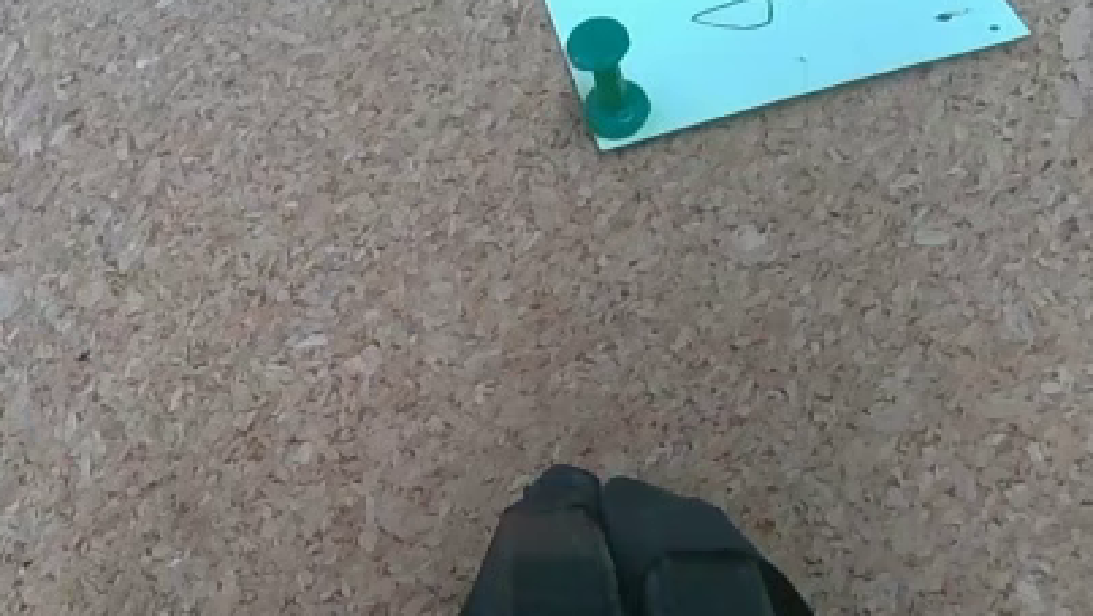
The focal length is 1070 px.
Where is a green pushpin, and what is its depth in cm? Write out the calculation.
Position in the image: (619, 107)
Edges: (589, 19), (625, 136)
Span in pixels = sqrt((625 - 589)^2 + (136 - 19)^2) = 122 px
True span ≈ 1.4 cm
Depth = focal length * true span / span in pixels = 1070 * 1.4 / 122 = 12.3 cm
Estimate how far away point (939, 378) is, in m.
0.107
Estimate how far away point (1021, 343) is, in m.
0.107
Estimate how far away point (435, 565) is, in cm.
10.6
